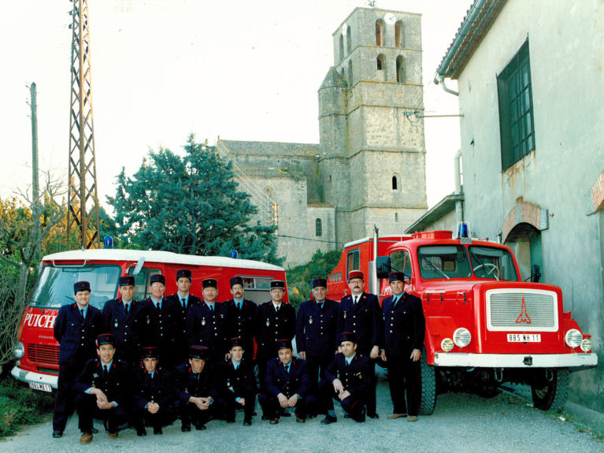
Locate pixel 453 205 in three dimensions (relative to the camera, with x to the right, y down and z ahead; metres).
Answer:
(3.93, -0.55, 15.33)

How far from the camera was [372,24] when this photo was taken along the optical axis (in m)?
56.7

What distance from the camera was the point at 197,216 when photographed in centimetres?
2517

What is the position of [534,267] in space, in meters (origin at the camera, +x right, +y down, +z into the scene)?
(3.26, 0.58, 8.32)

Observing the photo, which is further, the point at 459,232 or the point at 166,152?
the point at 166,152

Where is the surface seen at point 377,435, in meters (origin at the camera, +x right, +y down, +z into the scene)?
(0.83, 2.30, 6.54)

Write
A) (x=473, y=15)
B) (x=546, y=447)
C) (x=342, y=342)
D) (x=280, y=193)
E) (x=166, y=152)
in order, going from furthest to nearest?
1. (x=280, y=193)
2. (x=166, y=152)
3. (x=473, y=15)
4. (x=342, y=342)
5. (x=546, y=447)

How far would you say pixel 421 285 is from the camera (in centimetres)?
816

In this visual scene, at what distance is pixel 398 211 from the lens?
54.6 meters

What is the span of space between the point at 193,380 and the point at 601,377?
525 cm

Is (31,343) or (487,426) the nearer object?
(487,426)

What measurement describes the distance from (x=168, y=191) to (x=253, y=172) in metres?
26.9

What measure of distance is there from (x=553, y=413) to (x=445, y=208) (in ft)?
29.4

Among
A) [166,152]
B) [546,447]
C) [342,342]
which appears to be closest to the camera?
[546,447]

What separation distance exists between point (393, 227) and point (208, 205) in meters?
31.9

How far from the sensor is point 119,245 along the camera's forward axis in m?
23.5

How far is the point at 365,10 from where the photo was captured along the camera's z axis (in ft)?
186

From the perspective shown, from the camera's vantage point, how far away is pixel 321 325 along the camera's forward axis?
26.7 ft

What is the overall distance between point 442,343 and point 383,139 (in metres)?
48.7

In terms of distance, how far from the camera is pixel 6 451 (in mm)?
6045

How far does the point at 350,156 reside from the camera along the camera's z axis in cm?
5662

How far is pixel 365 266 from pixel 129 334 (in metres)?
4.53

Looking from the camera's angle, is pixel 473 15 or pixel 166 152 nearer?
pixel 473 15
